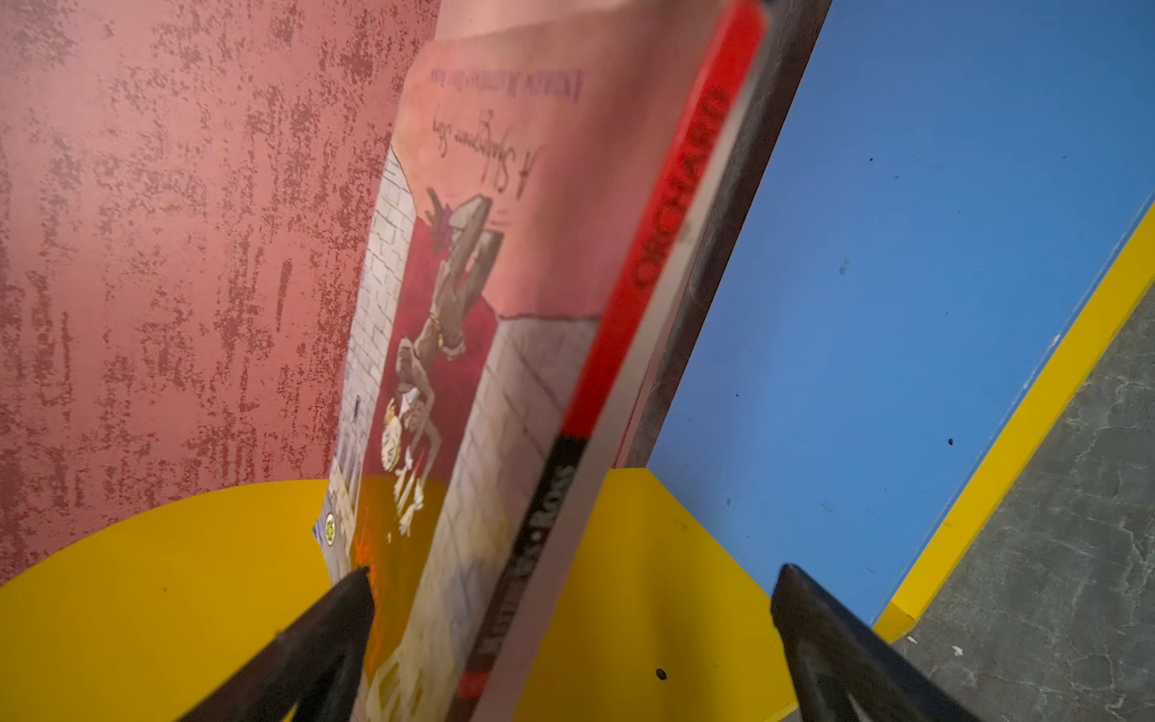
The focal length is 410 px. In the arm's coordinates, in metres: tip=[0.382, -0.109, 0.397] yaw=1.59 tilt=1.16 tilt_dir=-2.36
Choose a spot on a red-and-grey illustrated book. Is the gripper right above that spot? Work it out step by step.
Red-and-grey illustrated book: at (559, 126)
Spot straight below the gripper: (569, 593)
Gap right in the image ~ 0.038 m (measured in the arm's xy plane; from this camera angle, the point appears left of the landing spot)
Gap up in the image ~ 0.079 m
Image right, in the arm's axes = (cos(yaw), sin(yaw)) = (cos(1.59), sin(1.59)) = (-0.019, 1.000)
Image up, in the arm's axes = (-sin(yaw), cos(yaw)) = (-1.000, -0.019)
Move = gap right * image right + gap up * image up = 0.038 * (-0.019, 1.000) + 0.079 * (-1.000, -0.019) = (-0.080, 0.036) m
Target = tip + move = (0.382, -0.109) + (-0.080, 0.036) = (0.302, -0.073) m
Length of the move = sqrt((-0.080)**2 + 0.036**2) = 0.088 m
Lined up (within 0.02 m)? 0.088 >= 0.02, so no
